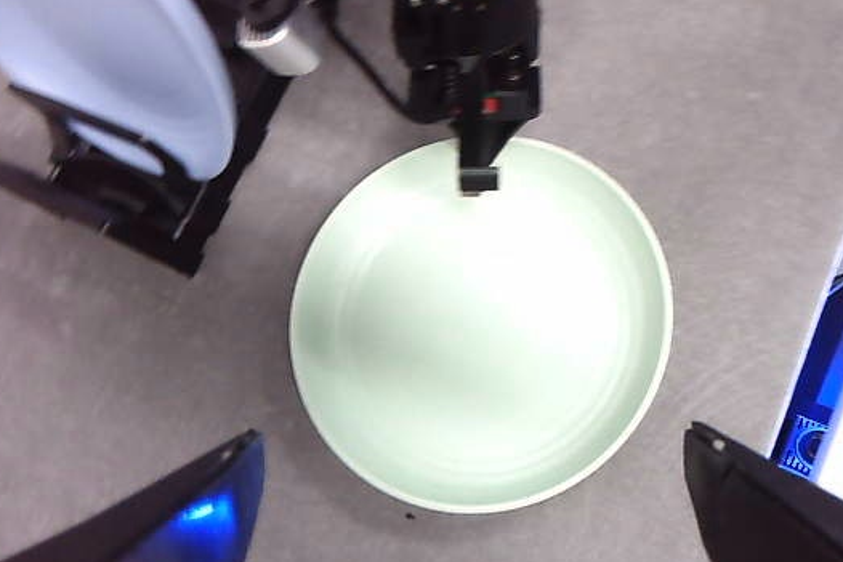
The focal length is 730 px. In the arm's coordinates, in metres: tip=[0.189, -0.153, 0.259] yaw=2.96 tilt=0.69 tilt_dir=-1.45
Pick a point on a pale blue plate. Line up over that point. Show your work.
Pale blue plate: pixel (87, 39)
Spot straight below the gripper: (599, 499)
Error right in the picture ~ -0.264 m
Error up in the picture ~ 0.252 m
Picture right, in the arm's axes = (cos(yaw), sin(yaw)) = (cos(2.96), sin(2.96)) = (-0.984, 0.181)
Picture up, in the arm's axes = (-sin(yaw), cos(yaw)) = (-0.181, -0.984)
Move = error right * picture right + error up * picture up = -0.264 * (-0.984, 0.181) + 0.252 * (-0.181, -0.984) = (0.214, -0.296) m
Goal = tip + move = (0.189, -0.153) + (0.214, -0.296) = (0.403, -0.449) m
Distance to move = sqrt(0.214**2 + (-0.296)**2) = 0.365 m
Already lined up (within 0.02 m)? 0.365 >= 0.02, so no
